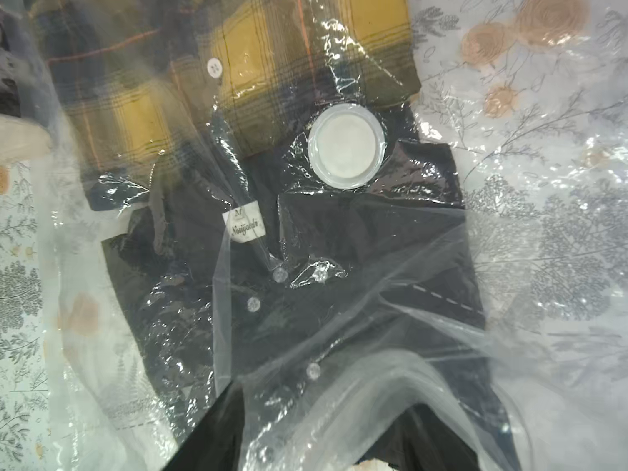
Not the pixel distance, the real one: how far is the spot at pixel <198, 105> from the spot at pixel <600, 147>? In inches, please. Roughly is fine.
11 inches
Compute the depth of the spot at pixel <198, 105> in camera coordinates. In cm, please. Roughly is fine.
22 centimeters
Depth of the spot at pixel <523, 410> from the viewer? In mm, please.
199 millimeters
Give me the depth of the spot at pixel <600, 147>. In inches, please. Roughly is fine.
7 inches
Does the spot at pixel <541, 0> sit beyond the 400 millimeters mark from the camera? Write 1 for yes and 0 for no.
0
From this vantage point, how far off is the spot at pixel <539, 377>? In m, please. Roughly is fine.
0.20 meters
